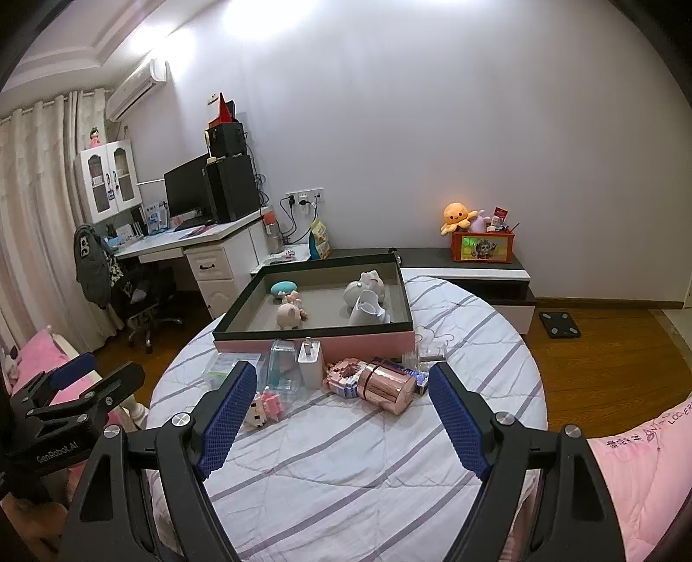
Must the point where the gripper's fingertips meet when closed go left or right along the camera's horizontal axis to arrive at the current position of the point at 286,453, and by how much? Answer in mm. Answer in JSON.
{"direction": "left", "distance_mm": 56}

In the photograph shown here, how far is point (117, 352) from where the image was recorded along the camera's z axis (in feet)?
5.284

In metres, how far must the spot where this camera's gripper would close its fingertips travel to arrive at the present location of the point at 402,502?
0.153

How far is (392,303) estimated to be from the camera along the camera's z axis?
44.6 cm

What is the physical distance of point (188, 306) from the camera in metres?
2.106

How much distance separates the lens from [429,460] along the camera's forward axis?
20.4 cm

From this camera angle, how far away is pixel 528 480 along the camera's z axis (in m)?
0.153

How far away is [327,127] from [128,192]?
1.931 meters

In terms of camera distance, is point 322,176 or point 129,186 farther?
point 129,186

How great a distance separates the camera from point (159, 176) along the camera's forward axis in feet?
5.588

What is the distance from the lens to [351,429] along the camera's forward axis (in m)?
0.253

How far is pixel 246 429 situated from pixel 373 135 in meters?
1.434

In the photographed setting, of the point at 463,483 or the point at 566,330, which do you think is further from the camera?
the point at 566,330

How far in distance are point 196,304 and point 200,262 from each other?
1016 millimetres

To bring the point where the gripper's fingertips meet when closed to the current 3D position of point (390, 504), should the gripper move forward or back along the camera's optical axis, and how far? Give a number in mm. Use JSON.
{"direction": "forward", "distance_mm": 44}

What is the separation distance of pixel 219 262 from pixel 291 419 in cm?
117.2

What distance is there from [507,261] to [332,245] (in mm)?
1024

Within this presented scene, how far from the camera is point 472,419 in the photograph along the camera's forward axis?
0.072m

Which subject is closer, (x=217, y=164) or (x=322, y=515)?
(x=322, y=515)

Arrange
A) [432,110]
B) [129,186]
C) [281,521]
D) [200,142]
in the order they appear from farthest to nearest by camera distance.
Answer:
[129,186] → [200,142] → [432,110] → [281,521]

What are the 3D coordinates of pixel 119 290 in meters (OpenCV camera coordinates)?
(-1.535, -0.044, 1.380)

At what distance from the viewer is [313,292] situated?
521 millimetres

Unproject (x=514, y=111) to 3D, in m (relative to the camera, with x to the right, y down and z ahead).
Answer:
(0.923, -0.984, 0.928)

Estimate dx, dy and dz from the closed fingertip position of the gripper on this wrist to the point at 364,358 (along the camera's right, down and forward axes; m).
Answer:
(0.029, 0.041, 0.203)

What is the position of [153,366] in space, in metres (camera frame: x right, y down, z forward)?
(-1.264, 0.468, 1.436)

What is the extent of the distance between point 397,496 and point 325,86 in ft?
5.422

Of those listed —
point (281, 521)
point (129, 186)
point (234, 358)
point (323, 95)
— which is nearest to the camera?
point (281, 521)
